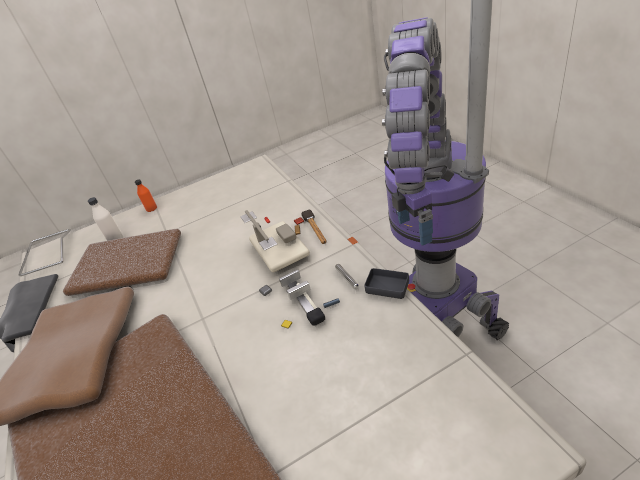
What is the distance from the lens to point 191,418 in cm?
114.4

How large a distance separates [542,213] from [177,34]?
2810 millimetres

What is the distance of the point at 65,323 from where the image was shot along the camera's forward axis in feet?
4.96

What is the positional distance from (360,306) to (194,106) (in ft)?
8.96

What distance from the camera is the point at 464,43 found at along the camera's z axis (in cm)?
302.9

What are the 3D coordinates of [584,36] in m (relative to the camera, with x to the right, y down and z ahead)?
(1.373, -1.056, 2.273)

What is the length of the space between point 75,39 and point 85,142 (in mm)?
714

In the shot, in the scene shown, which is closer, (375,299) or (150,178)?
(375,299)

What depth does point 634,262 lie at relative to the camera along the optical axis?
227.6 cm

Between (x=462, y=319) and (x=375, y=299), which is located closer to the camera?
(x=375, y=299)

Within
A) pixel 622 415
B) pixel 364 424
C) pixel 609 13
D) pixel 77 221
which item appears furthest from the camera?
pixel 77 221

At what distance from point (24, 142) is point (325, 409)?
3.09m

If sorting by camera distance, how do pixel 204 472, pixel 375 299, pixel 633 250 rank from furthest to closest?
pixel 633 250, pixel 375 299, pixel 204 472

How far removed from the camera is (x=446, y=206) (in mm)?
1426

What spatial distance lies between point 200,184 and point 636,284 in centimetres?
222.8

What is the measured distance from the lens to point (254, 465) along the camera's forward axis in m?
1.02

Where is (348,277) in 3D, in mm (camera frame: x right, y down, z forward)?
(96, 127, 1481)

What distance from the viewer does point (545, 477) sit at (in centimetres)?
93.9

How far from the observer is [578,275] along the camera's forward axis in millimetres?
2277

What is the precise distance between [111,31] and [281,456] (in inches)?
120.90

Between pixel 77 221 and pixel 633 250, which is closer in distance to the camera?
pixel 633 250

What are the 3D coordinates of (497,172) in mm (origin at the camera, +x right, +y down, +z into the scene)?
(1261, -479, 3112)

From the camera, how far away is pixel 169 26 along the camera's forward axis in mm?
3162
